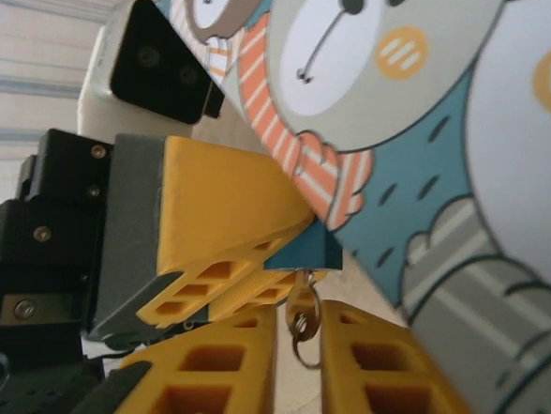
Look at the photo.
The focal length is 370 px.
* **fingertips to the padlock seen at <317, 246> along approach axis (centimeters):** 0.5
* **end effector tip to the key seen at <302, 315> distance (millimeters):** 6
